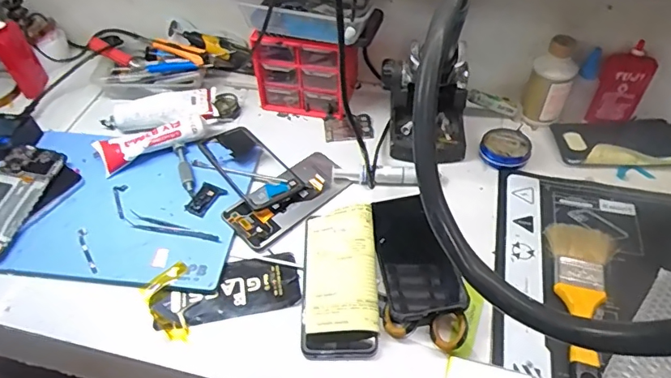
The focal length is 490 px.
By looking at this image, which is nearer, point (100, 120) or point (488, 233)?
point (488, 233)

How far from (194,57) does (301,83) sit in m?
0.189

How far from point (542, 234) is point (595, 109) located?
0.756 ft

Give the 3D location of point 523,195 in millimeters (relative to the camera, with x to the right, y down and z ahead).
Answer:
(228, 8, 600)

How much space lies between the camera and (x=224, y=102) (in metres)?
0.715

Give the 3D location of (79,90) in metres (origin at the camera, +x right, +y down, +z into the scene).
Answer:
(-0.413, -0.158, 0.796)

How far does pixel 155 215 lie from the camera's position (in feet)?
1.962

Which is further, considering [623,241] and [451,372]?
[623,241]

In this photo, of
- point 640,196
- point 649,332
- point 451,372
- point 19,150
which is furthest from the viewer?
point 19,150

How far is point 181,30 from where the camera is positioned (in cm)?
77.1

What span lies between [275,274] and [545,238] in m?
0.302

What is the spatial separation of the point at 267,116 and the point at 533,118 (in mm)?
375

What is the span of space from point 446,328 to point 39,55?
776 mm

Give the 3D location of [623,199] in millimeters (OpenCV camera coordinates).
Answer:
(345, 13, 593)

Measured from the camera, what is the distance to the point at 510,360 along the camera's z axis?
0.467 meters

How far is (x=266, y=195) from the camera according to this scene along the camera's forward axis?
0.606 meters

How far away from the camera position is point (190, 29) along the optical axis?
2.503 feet

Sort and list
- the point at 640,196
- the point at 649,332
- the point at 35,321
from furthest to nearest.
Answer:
the point at 640,196, the point at 35,321, the point at 649,332

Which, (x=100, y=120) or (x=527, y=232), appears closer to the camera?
(x=527, y=232)

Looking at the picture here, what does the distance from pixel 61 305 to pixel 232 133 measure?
30.0cm

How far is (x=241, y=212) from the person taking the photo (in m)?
0.592

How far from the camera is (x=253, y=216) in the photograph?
1.925 feet

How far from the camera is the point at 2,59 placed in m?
0.814
